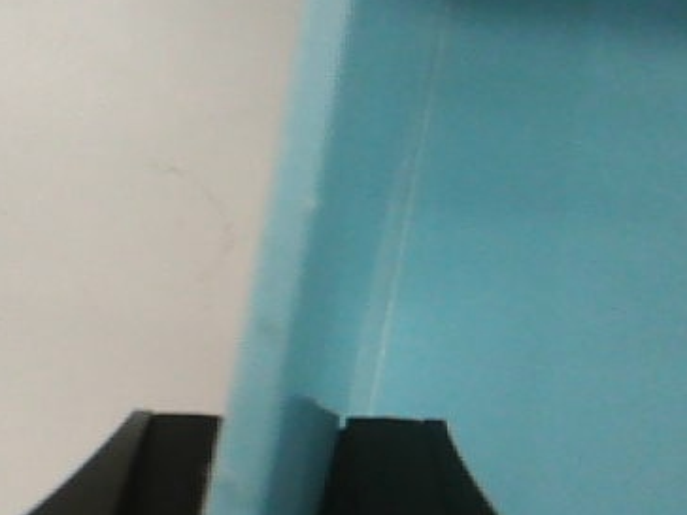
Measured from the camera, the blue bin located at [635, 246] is 198 millimeters away.
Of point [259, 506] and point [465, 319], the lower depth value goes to point [259, 506].
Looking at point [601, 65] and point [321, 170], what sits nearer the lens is point [321, 170].
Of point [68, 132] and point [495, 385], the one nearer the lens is point [495, 385].
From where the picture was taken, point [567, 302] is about 199 millimeters away.
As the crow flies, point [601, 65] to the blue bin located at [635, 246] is 39 millimeters.
